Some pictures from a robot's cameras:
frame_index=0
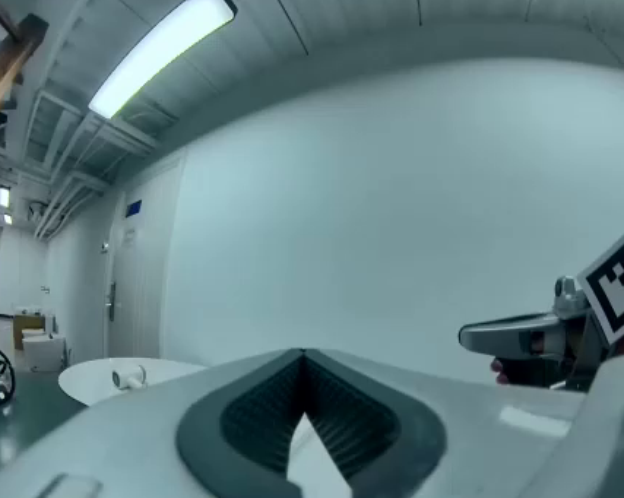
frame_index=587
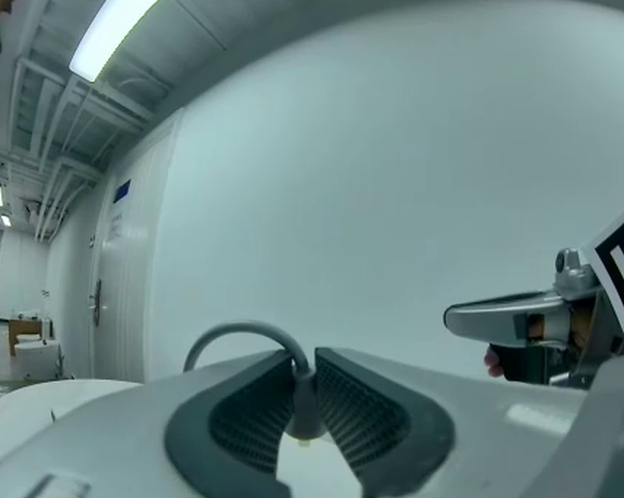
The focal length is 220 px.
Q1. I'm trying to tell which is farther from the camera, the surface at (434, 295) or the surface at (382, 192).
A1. The surface at (382, 192)

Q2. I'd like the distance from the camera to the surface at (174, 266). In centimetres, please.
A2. 75.4cm

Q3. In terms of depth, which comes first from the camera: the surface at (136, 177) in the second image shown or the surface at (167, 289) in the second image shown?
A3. The surface at (167, 289) in the second image shown

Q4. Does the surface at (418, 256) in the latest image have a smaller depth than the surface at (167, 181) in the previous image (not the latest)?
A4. Yes

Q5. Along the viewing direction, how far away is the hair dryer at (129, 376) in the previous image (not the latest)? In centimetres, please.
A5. 57.2cm

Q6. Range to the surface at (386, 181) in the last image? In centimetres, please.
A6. 48.9cm

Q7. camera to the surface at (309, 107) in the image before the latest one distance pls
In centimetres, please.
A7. 98.1cm

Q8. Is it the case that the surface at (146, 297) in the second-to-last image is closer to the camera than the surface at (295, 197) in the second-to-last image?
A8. No

